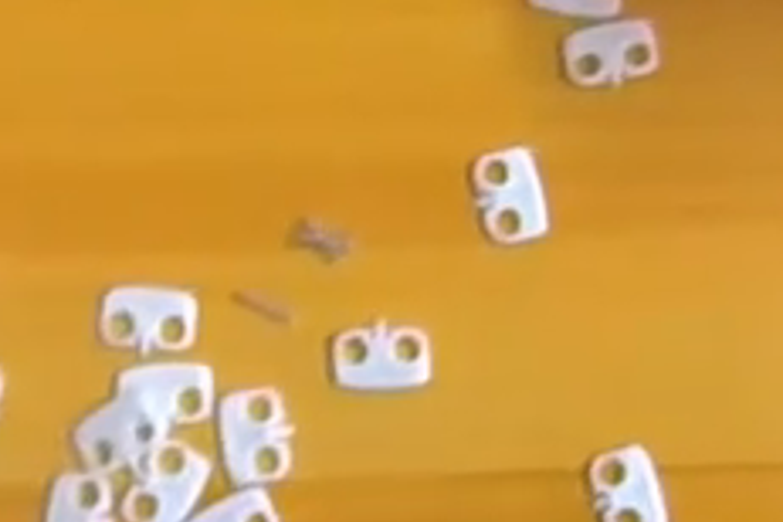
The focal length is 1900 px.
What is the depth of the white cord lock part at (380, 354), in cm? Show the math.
Endpoints: (328, 358), (433, 358)
Actual size ≈ 2.1 cm
Size in pixels = 433 − 328 = 105 px
Depth = focal length × actual size / size in pixels = 1900 × 2.1 / 105 = 38.0 cm
